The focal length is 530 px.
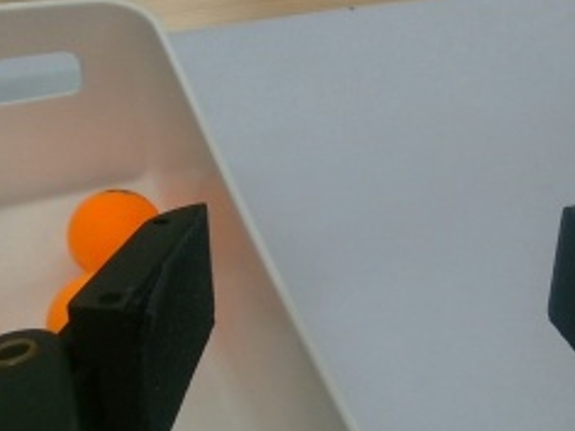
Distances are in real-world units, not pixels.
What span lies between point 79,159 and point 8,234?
47mm

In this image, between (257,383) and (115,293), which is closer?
(115,293)

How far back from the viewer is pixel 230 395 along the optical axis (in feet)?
0.74

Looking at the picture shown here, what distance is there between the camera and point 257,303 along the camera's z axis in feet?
0.58

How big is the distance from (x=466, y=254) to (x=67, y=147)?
0.21m

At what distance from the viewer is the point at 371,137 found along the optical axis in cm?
32.9

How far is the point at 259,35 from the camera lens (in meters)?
0.37

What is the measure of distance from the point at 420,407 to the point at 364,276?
0.07 metres

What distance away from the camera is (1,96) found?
0.30 metres

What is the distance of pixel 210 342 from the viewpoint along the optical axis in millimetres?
239

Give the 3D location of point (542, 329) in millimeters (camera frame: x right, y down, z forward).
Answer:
(137, 61, 271)

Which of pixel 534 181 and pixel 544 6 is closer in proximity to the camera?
pixel 534 181

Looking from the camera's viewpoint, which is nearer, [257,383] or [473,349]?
[257,383]

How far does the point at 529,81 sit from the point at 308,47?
17.1 cm

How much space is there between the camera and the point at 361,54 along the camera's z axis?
0.37 meters

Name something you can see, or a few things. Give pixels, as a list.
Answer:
- white bin (215, 203)

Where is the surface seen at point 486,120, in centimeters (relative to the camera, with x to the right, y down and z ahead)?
(13.7, -6.5, 35.7)

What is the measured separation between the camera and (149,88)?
9.23 inches
